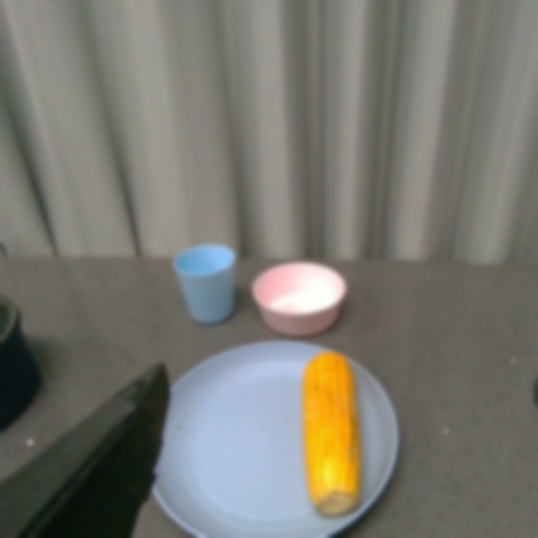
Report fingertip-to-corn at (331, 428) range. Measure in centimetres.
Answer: About 29.3 cm
